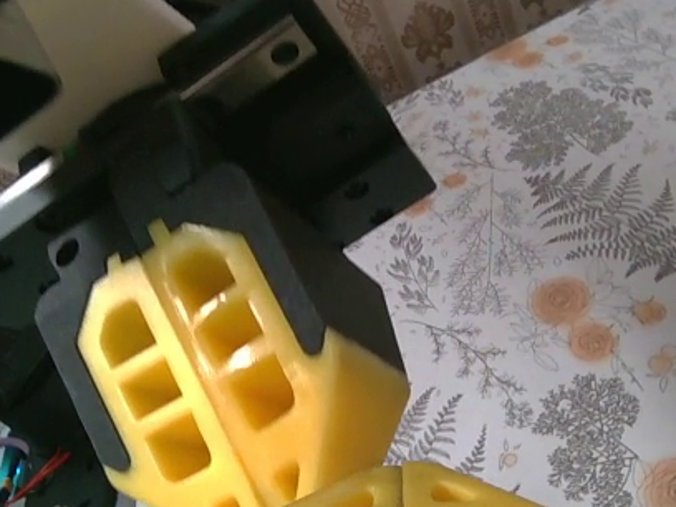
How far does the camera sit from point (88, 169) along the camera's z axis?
0.13 metres

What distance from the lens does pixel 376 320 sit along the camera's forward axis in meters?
0.14

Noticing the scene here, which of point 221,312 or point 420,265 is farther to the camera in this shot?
point 420,265

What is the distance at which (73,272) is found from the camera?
0.429 feet

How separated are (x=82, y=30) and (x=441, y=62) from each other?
71.1 cm

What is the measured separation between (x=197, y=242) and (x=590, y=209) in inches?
16.04

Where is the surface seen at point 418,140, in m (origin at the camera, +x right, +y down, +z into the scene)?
(0.079, -0.111, 0.632)

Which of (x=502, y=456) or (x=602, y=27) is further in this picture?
(x=602, y=27)

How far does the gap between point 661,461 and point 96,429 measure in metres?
0.30

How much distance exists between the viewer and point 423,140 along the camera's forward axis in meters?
0.63

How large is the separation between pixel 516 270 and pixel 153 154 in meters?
0.37

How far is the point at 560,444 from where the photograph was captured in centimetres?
35.1

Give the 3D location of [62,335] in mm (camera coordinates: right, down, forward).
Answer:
(-52, 16, 128)

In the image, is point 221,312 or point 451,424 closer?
point 221,312

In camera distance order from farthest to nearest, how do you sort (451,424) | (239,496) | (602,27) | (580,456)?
(602,27), (451,424), (580,456), (239,496)

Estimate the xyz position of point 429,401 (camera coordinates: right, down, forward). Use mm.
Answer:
(59, 94, 410)

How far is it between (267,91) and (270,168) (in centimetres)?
1.7

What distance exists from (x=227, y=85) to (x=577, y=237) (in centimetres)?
37.2

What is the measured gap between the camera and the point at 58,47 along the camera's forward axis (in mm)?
120

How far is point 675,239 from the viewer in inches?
16.31

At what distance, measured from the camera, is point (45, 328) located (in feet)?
0.42

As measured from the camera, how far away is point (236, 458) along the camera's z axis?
113 millimetres

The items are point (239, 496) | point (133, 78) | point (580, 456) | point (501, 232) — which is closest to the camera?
point (239, 496)
